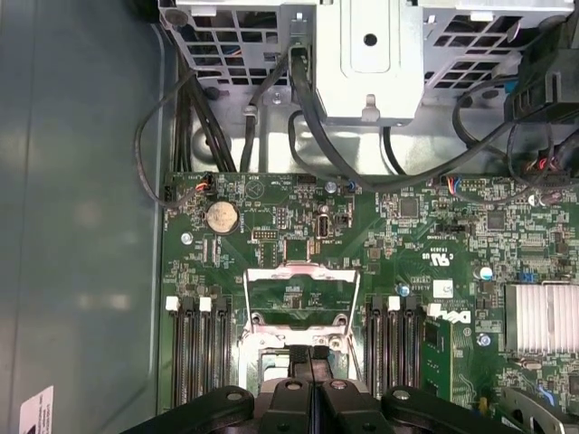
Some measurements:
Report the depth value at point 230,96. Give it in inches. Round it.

10 in.

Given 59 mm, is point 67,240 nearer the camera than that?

Nope.

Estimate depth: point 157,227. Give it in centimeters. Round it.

23 cm.

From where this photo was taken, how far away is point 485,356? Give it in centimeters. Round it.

23 cm.

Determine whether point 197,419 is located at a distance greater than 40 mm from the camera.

Yep.

